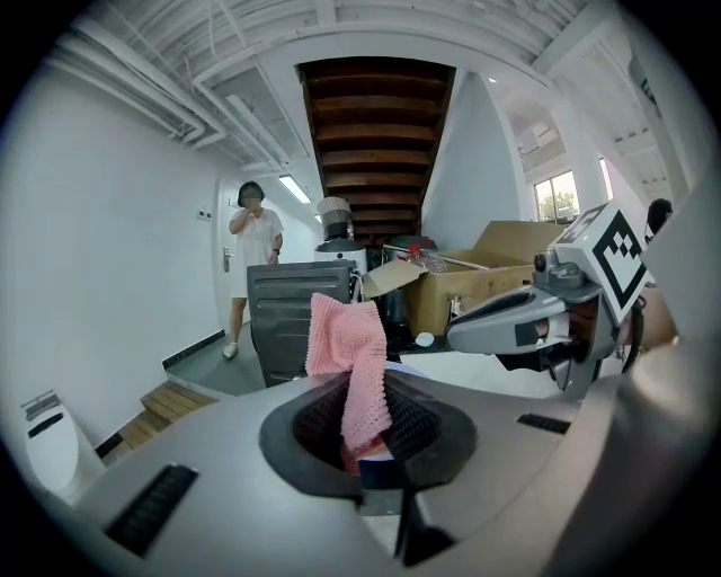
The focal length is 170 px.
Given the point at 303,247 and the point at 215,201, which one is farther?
the point at 303,247

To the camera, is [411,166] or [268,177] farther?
[268,177]

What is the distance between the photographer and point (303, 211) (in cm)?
380.9

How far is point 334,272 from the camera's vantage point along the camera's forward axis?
2.398 feet

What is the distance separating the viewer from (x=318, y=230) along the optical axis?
4.51 meters

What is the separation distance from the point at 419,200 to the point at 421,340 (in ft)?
6.75

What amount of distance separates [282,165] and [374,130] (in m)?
1.58

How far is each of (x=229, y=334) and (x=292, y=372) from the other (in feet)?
5.89

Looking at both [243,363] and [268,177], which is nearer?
[243,363]

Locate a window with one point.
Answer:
[553, 193]

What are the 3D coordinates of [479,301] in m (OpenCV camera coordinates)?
(0.455, 0.048, 0.592)

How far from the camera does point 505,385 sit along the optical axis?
347mm

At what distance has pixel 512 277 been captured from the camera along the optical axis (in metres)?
0.56

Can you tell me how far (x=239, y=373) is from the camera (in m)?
1.19

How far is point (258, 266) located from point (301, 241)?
142.32 inches

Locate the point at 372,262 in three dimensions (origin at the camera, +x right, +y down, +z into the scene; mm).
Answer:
(128, -377, 2332)

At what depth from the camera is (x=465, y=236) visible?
1.40m

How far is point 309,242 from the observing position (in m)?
4.30
